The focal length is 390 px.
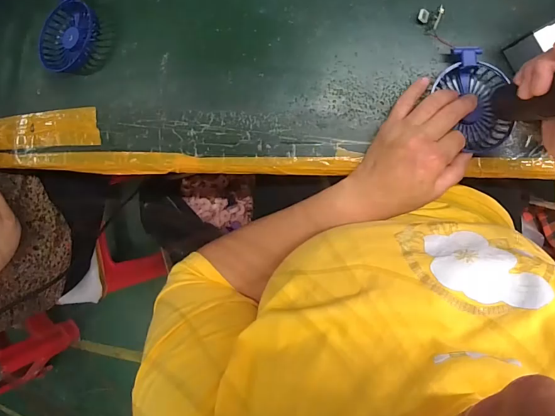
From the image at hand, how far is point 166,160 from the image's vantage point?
1.347 feet

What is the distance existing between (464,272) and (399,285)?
0.049 metres

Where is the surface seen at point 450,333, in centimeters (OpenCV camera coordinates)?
(11.4, 8.9, 23.7)

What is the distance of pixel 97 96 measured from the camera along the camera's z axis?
41.5 centimetres

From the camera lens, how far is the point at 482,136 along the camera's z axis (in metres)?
0.343

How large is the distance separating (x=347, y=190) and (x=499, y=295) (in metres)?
0.166

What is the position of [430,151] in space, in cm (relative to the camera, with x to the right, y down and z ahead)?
(12.8, -4.7, 30.6)

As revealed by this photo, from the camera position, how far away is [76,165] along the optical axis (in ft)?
1.384

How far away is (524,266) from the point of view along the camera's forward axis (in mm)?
246

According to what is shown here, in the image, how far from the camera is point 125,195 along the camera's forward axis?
3.757 feet

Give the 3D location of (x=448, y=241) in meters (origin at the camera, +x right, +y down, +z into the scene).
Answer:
(0.135, 0.028, 0.285)

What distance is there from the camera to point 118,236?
118.0 centimetres

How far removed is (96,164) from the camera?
42.0 centimetres

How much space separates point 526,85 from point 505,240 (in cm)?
13.1

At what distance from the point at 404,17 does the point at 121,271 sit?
71.8 cm

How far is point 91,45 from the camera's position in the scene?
1.314 feet
